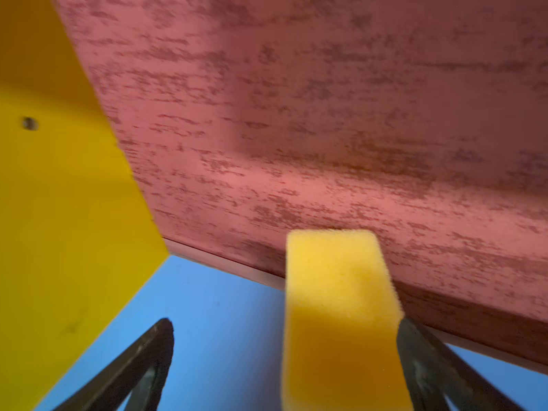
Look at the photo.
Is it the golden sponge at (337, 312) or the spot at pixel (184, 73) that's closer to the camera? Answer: the golden sponge at (337, 312)
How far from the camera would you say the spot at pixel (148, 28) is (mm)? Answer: 226 millimeters
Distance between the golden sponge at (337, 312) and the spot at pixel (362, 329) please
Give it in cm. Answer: 1.6 centimeters
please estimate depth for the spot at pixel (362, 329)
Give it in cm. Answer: 13.1 centimeters
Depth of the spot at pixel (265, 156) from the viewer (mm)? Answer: 255 millimeters
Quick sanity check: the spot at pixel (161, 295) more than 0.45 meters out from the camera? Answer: no
